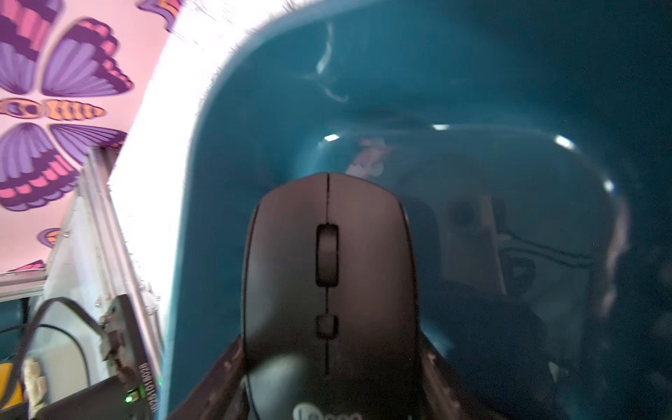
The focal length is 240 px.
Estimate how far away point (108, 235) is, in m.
0.30
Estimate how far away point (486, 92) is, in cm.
9.0
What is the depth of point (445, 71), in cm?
8.7
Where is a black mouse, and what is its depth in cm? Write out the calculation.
Position in the image: (330, 287)
Endpoints: (242, 296), (416, 296)
Span in pixels = 416 - 242 = 174 px
True span ≈ 5.3 cm
Distance = focal length × true span / span in pixels = 240 × 5.3 / 174 = 7.3 cm
